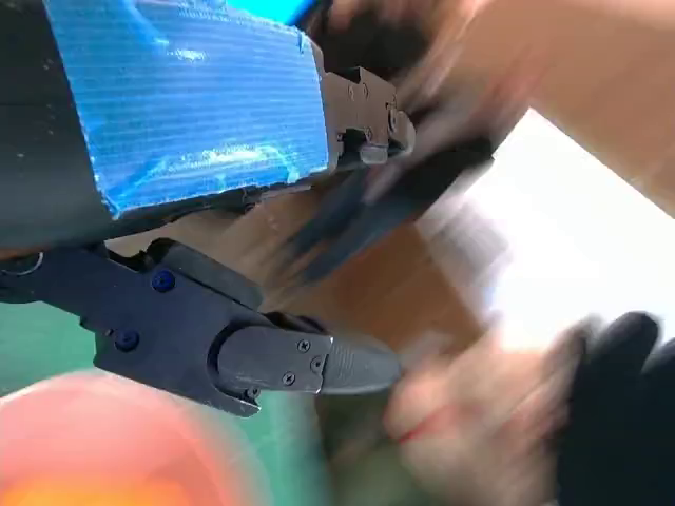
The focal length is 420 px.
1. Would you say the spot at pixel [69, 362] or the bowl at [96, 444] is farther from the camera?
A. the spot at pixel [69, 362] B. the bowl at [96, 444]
A
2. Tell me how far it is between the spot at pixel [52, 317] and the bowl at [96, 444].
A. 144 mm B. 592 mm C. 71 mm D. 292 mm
A
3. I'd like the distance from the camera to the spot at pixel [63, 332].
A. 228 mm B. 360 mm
B
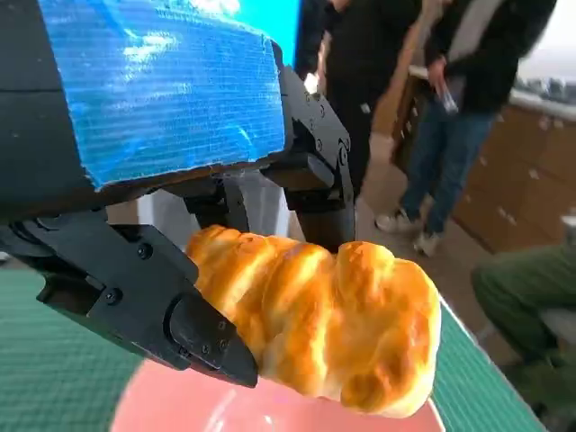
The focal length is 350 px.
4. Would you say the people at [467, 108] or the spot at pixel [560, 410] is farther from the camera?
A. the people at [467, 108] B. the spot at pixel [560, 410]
A
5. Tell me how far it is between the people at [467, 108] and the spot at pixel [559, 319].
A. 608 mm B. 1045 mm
B
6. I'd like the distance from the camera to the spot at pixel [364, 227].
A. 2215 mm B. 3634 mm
A
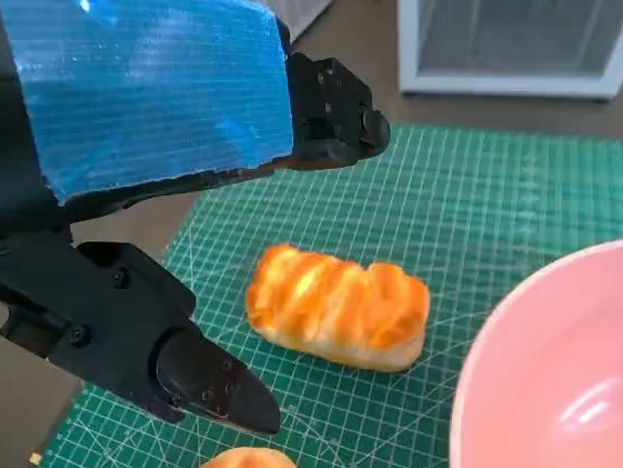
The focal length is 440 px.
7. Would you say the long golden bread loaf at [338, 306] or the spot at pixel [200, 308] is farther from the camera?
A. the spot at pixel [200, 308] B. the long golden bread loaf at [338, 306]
A
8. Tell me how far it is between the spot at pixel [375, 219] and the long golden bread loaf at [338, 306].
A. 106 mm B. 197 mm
A
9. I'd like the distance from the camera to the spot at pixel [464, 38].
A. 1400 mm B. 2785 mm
A
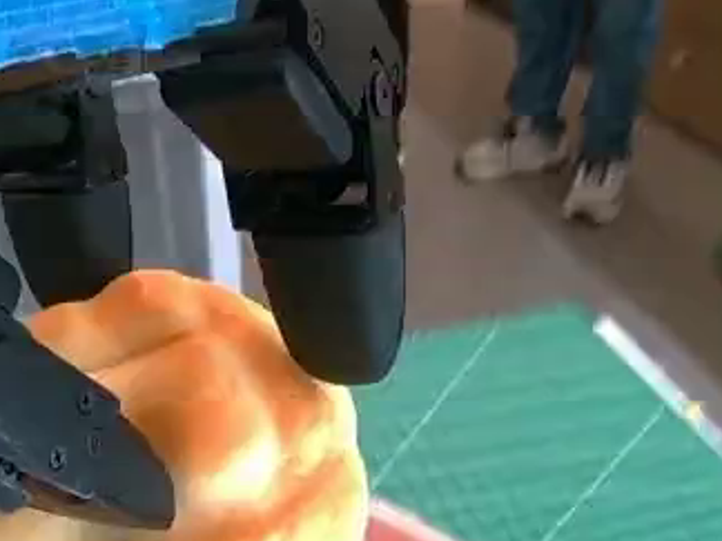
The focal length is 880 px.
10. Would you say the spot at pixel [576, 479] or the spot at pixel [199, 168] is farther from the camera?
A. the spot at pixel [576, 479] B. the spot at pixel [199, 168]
B
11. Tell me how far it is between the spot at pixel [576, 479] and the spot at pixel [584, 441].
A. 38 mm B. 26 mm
B
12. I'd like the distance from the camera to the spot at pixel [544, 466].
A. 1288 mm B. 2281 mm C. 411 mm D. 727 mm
C
